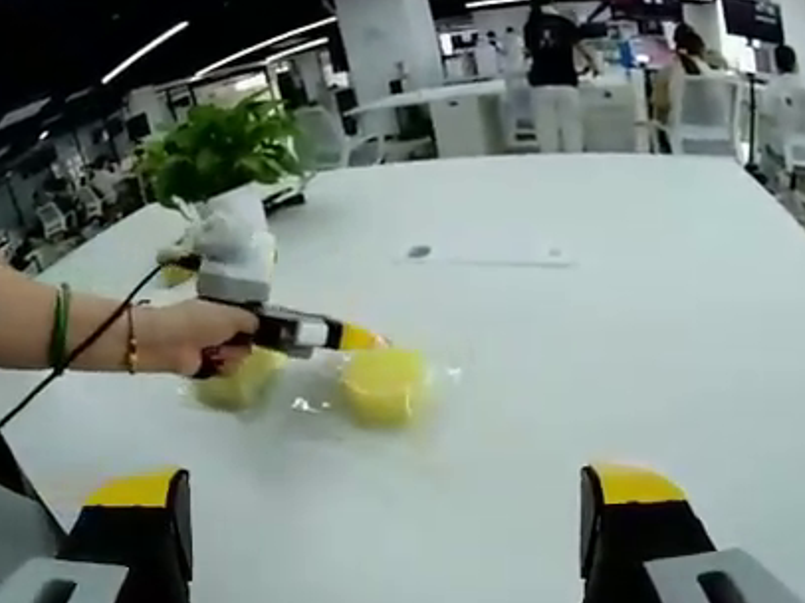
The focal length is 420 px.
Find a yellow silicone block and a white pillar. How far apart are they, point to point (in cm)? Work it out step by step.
Yellow silicone block: pixel (385, 381), depth ≈ 36.2 cm
White pillar: pixel (385, 8), depth ≈ 472.6 cm
Difference across the image ≈ 386.3 cm
Depth difference = 472.6 - 36.2 = 436.4 cm
Straight-line distance = √(difference across the image² + depth difference²) = √(386.3² + 436.4²) = 582.8 cm
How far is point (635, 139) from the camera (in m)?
2.55
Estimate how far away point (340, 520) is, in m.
0.29
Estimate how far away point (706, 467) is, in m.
0.23
